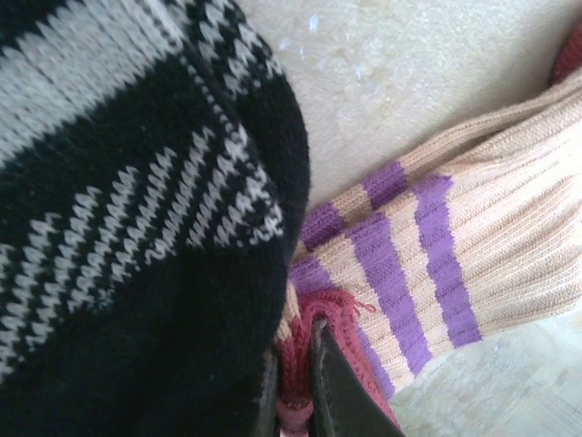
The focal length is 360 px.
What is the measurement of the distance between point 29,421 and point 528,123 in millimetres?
138

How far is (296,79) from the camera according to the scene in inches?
3.07

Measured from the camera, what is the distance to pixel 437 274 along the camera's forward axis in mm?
117

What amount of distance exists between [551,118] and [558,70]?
2.7 cm

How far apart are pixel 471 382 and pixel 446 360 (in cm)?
4.2

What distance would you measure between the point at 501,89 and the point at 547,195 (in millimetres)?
40

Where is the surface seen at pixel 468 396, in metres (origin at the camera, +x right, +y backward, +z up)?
(0.102, -0.197, -0.101)

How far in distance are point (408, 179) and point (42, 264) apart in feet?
0.289

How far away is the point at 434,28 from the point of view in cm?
8.9

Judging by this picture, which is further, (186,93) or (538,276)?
(538,276)

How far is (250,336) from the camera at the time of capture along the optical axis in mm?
60

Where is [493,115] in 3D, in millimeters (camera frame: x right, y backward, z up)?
(61, -105, 30)

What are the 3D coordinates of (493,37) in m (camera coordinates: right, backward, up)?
(0.059, -0.100, 0.051)

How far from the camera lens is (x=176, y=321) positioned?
0.065 metres

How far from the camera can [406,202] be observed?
0.097m

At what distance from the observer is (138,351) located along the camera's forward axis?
65 millimetres

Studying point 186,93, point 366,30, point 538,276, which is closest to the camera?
point 186,93

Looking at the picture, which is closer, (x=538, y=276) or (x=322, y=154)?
(x=322, y=154)

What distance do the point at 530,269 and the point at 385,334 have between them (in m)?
0.059

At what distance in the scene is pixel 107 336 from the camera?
6.3cm

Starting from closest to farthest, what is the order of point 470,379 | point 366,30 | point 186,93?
point 186,93 → point 366,30 → point 470,379

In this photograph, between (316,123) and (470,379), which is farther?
(470,379)

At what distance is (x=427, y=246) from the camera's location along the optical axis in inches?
4.26
